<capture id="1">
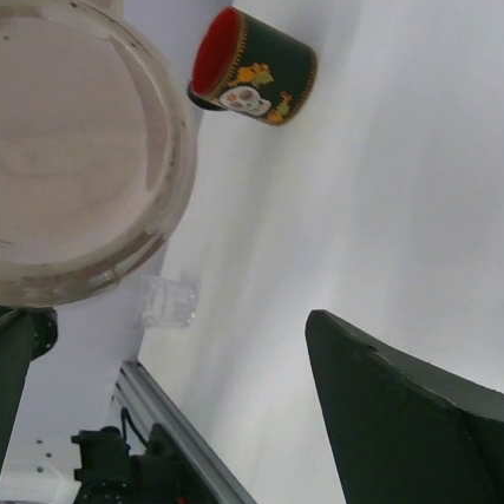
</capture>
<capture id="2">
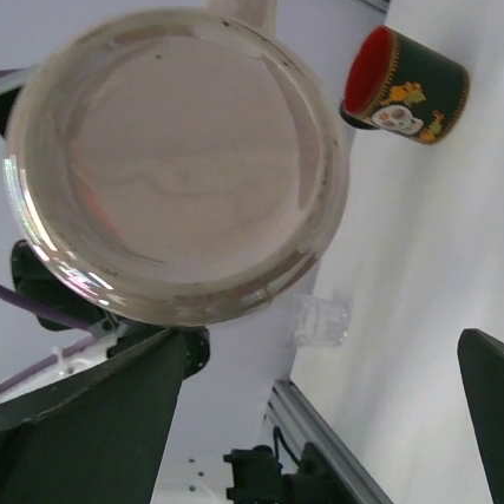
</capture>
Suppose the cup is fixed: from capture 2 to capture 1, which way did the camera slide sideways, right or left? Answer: right
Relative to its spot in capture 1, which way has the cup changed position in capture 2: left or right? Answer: right
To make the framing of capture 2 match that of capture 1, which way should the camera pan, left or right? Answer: right
